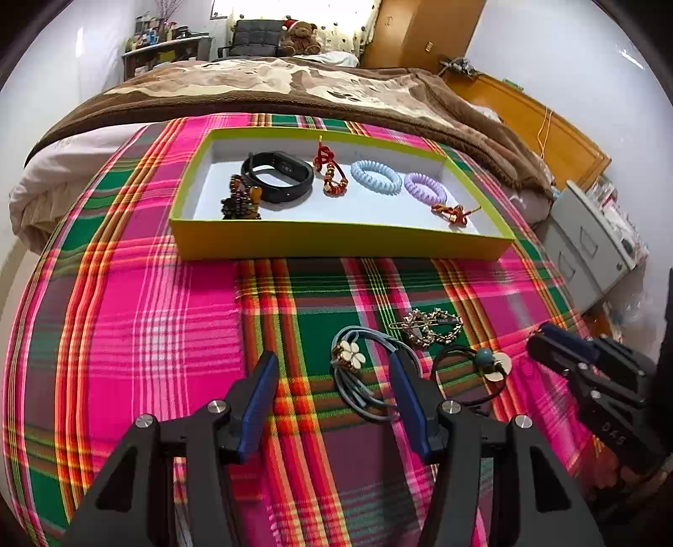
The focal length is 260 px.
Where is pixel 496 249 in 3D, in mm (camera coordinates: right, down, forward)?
(150, -37, 200)

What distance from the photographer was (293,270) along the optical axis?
0.522 ft

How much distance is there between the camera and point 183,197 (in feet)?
0.469

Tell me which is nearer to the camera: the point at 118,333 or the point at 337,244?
the point at 118,333

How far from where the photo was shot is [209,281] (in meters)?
0.141

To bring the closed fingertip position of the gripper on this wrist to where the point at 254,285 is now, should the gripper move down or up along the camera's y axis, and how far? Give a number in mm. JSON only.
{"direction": "up", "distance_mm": 38}

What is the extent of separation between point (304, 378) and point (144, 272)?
0.119 m

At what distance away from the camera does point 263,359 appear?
107 mm

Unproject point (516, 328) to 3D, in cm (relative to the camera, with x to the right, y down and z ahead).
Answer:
(15.6, 3.2, 17.7)

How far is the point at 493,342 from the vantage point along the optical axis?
6.39 inches

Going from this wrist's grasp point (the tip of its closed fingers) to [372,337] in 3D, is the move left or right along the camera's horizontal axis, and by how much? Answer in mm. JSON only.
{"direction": "right", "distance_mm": 23}

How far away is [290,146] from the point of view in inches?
9.16

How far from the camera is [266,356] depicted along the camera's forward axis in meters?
0.110

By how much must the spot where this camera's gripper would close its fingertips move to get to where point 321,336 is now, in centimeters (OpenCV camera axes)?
(-0.5, -0.9, 0.8)

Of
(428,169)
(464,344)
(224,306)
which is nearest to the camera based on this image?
(224,306)

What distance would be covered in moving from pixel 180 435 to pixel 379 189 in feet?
0.784

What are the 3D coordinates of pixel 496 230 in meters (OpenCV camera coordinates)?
(0.164, -0.060, 0.217)

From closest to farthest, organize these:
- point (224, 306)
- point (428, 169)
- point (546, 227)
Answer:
point (224, 306)
point (428, 169)
point (546, 227)

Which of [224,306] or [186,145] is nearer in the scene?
[224,306]

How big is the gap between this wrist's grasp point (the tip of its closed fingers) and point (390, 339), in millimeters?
37

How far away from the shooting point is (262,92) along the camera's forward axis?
401 millimetres

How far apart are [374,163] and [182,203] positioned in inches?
7.84

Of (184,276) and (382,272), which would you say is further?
(382,272)

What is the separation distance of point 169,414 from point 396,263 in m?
0.171

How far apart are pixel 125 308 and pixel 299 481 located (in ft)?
0.436

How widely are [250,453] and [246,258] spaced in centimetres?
11.7

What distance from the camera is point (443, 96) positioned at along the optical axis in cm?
103.6
